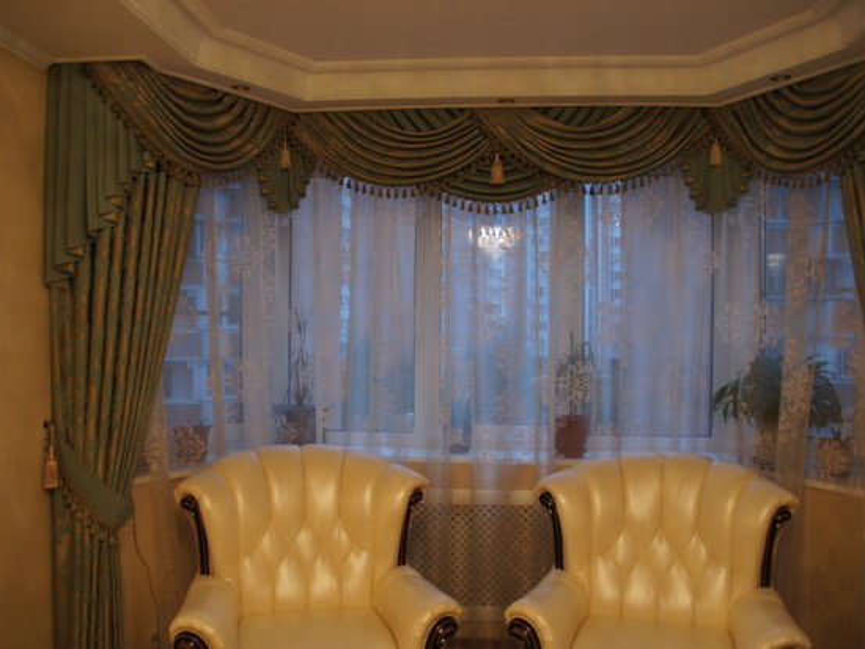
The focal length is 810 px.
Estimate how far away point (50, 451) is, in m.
3.020
